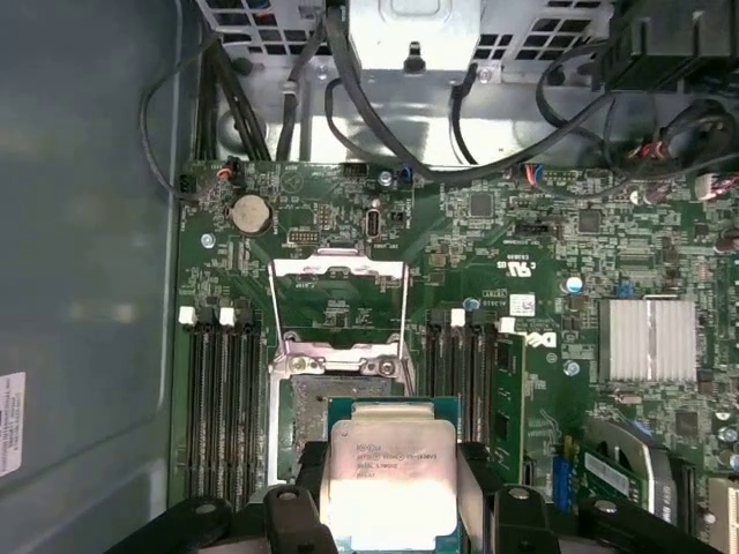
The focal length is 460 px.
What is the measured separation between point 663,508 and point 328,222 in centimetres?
19.1

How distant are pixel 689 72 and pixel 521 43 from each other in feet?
0.278

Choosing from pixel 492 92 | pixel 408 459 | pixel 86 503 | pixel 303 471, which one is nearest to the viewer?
pixel 303 471

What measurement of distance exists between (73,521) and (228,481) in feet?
0.263

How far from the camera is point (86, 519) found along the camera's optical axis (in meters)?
0.176

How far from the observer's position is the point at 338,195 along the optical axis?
0.810ft

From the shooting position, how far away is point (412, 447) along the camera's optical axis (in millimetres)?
156

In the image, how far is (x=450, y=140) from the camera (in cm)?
26.0

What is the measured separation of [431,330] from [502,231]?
0.066 metres

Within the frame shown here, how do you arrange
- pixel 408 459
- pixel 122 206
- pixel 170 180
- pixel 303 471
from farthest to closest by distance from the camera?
pixel 170 180
pixel 122 206
pixel 408 459
pixel 303 471

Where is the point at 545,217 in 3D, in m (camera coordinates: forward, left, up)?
(0.244, -0.095, 0.034)

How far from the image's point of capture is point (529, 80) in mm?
264

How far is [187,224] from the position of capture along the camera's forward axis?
0.247 m

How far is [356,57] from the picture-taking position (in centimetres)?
16.7

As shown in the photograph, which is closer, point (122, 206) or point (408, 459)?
point (408, 459)

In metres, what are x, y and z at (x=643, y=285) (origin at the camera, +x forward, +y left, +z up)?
(0.242, -0.147, -0.002)

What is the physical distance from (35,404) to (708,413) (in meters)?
0.302

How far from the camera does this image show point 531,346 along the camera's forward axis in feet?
0.792

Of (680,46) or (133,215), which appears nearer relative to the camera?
(680,46)

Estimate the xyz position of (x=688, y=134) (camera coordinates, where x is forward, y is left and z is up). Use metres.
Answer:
(0.245, -0.174, 0.080)

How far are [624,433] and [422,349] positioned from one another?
98 mm

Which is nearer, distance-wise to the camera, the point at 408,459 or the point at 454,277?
the point at 408,459

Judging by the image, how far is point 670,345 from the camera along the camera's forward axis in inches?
8.99
